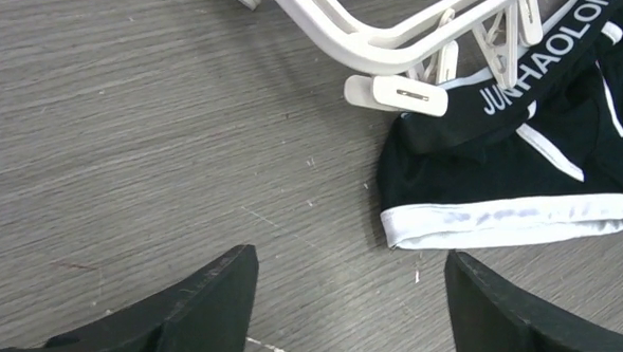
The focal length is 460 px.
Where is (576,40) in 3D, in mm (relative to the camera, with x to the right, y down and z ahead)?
(186, -95, 308)

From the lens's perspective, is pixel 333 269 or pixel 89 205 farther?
pixel 333 269

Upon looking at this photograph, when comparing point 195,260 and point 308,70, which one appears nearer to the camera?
point 195,260

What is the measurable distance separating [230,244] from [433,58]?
0.479 ft

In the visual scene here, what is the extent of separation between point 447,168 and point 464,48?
9.5 centimetres

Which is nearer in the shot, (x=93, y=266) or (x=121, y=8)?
(x=93, y=266)

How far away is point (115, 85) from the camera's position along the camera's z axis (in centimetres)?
22.7

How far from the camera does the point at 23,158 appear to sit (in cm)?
20.6

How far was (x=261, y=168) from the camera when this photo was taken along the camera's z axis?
23.7cm

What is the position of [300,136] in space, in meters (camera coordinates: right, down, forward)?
(-0.005, -0.021, 0.249)

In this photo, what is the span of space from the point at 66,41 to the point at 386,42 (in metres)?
0.148

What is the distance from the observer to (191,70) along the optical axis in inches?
9.50

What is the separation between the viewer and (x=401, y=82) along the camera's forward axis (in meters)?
0.215

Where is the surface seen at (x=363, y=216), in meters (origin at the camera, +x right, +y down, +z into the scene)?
(0.029, 0.022, 0.246)

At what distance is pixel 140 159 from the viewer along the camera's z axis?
0.722ft

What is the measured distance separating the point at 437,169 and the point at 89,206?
0.178 metres

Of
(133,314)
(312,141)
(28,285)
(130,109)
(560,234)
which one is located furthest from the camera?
(560,234)

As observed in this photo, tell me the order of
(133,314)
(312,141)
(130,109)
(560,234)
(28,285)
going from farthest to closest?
(560,234) > (312,141) > (130,109) > (28,285) > (133,314)

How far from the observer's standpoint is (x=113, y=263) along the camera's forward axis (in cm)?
20.3

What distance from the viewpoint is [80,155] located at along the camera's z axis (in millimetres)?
213

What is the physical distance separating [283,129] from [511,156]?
0.145 metres

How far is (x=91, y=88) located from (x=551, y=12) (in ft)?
1.067

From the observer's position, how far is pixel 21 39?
221 millimetres
